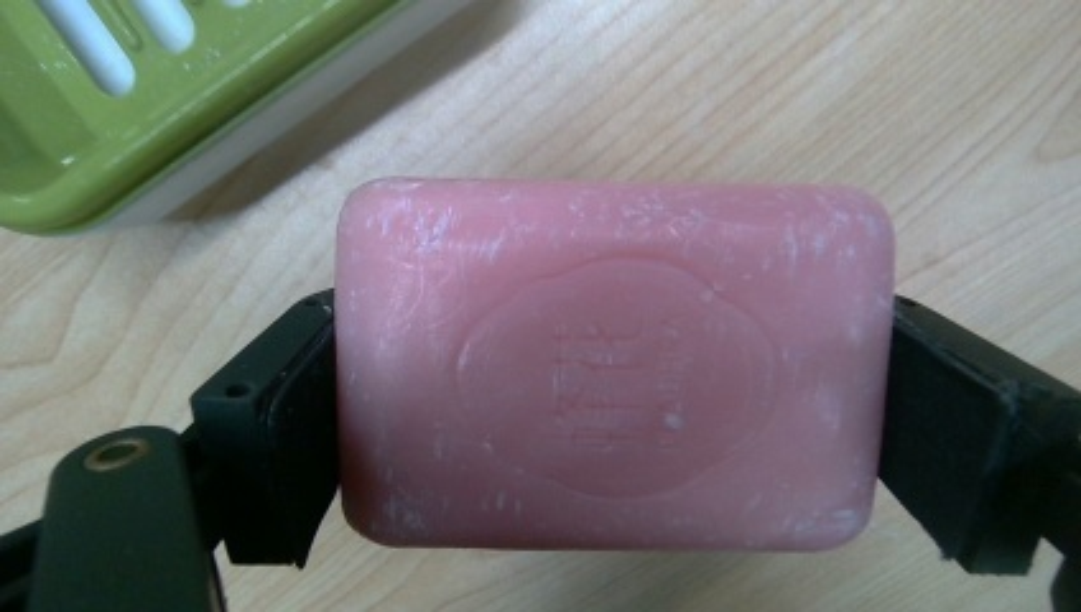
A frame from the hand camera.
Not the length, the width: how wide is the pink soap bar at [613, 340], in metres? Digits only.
0.048

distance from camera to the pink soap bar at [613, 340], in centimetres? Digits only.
7.1

